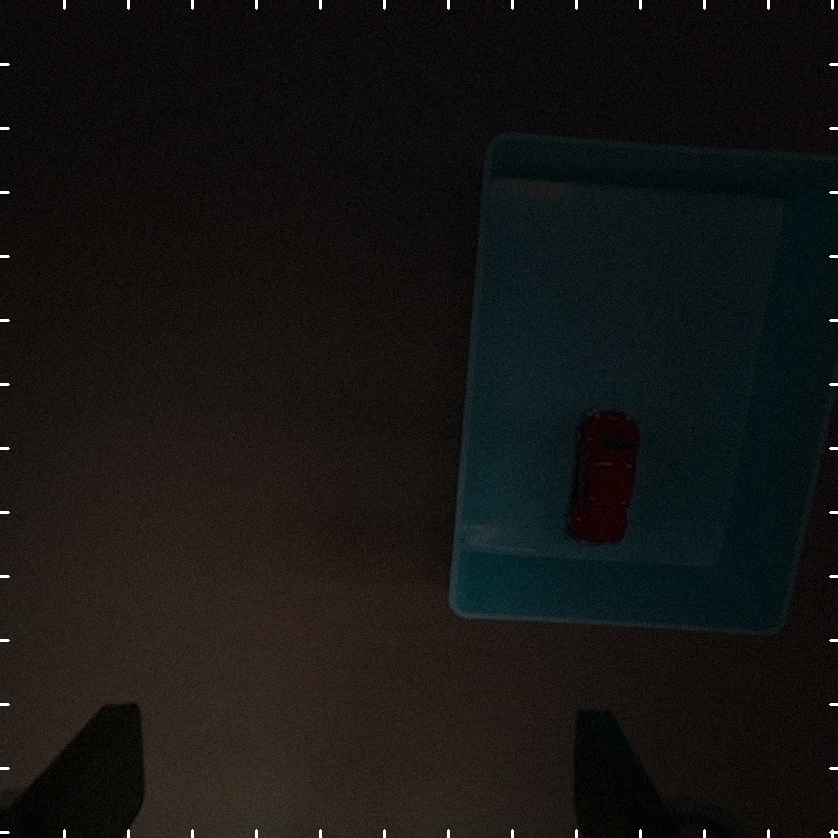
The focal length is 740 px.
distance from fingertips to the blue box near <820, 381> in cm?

44.5 cm.

